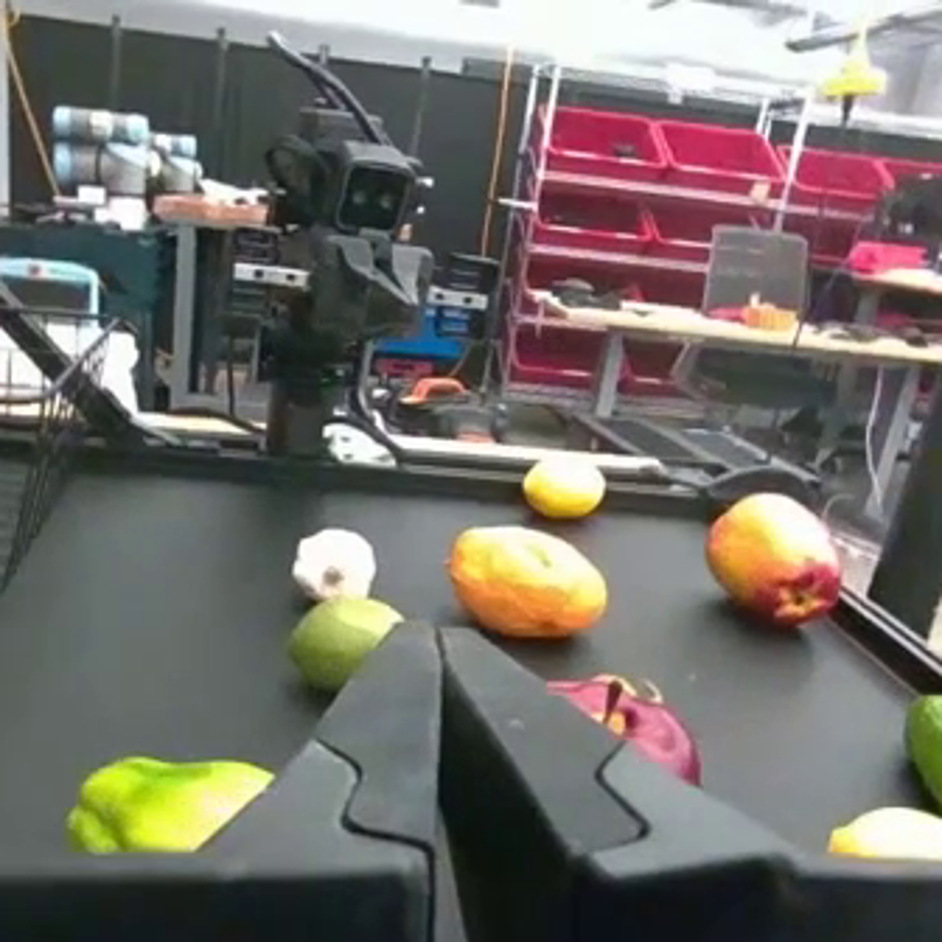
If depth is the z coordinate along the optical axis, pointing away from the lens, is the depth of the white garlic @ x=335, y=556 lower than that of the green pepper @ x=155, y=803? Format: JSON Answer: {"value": "no"}
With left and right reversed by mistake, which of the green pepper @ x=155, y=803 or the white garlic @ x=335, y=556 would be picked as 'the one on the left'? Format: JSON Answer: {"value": "the white garlic"}
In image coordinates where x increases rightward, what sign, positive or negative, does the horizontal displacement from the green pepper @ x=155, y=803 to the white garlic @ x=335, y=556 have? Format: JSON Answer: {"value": "positive"}
